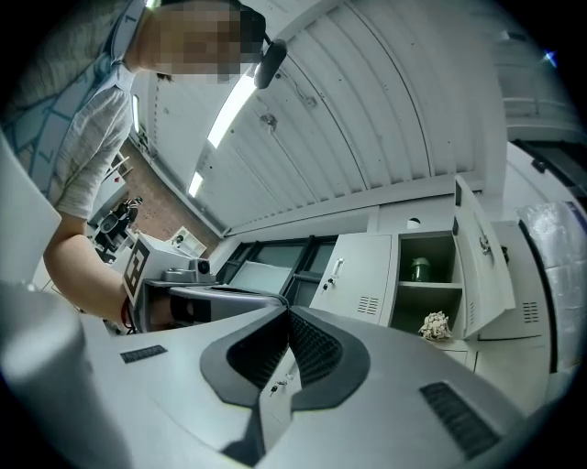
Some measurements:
**Which is the more faraway one, the surface at (266, 114) or the surface at (221, 252)?**
the surface at (221, 252)

**Which is the more faraway one, the surface at (345, 141) or the surface at (247, 283)?**
the surface at (247, 283)

**Which is the more faraway one, the surface at (229, 197) or the surface at (272, 170)?**
the surface at (229, 197)

**Give me the range from the camera to the surface at (247, 120). A rough figure will do. Say it as you would aloud.**
one hundred forty-four centimetres

